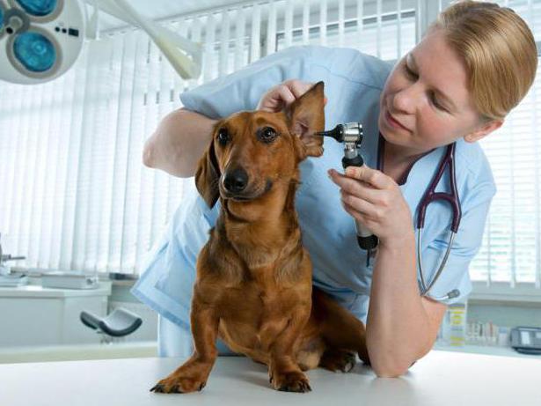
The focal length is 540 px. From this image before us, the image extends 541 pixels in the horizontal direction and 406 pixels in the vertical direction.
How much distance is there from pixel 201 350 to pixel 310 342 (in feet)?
0.78

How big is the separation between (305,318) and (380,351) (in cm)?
17

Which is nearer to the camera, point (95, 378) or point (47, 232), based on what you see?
point (95, 378)

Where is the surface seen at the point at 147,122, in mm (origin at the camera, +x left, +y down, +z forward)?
(868, -564, 3800)

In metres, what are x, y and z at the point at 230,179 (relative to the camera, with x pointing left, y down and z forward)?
(0.05, -0.03, 0.60)

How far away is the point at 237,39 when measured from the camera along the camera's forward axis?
3.59 m

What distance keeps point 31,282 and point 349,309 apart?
343 cm

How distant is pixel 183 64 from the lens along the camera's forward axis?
2.63m

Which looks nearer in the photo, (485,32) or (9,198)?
(485,32)

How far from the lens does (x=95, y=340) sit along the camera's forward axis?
11.0ft

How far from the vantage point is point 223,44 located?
11.9 feet

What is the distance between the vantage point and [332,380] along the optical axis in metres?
0.78

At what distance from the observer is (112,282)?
3652 millimetres

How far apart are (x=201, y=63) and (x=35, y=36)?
54.8 inches

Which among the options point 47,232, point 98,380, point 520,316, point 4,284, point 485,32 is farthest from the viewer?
point 47,232

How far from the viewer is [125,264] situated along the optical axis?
3.72 meters

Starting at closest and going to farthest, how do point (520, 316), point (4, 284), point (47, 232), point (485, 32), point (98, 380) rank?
point (98, 380) < point (485, 32) < point (520, 316) < point (4, 284) < point (47, 232)

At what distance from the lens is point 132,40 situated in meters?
3.99

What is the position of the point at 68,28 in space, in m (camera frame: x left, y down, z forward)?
(0.77, -0.66, 2.04)

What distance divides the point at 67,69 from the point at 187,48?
98 cm

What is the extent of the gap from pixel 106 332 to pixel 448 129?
2.22 metres

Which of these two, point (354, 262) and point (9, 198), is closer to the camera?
point (354, 262)

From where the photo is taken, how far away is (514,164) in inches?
105
